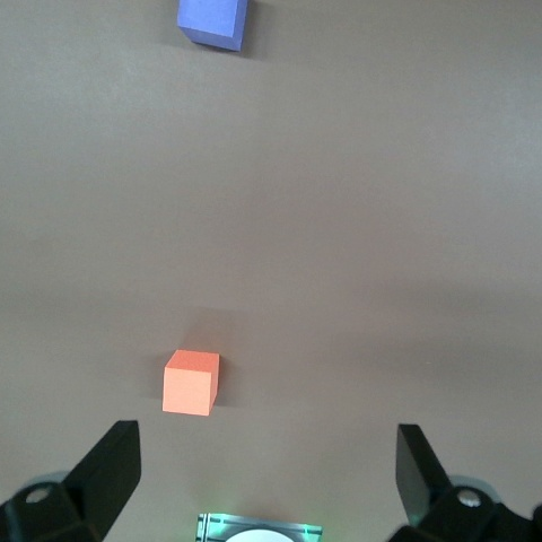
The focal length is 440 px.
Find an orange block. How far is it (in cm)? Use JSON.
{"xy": [191, 372], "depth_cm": 55.8}
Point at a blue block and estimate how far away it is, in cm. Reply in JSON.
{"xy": [213, 23], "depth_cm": 45.4}
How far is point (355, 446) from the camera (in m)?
0.653
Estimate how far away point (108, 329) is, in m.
0.603
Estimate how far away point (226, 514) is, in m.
0.683
